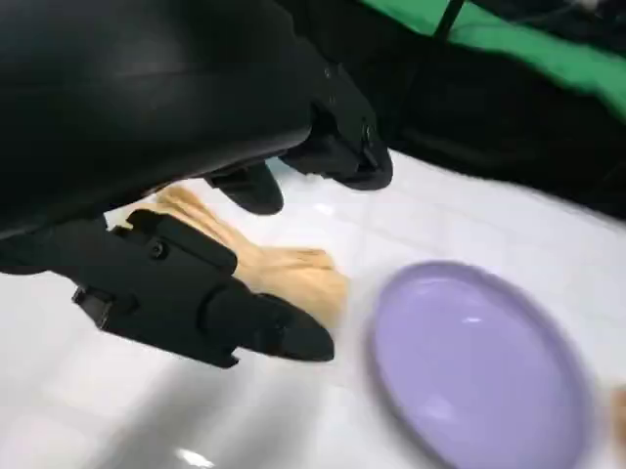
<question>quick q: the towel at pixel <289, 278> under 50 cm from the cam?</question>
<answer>Yes.</answer>
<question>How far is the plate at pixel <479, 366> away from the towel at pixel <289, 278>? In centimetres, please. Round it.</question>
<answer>approx 19 cm</answer>
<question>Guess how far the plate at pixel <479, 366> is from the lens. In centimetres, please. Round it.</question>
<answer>The depth is 34 cm.</answer>
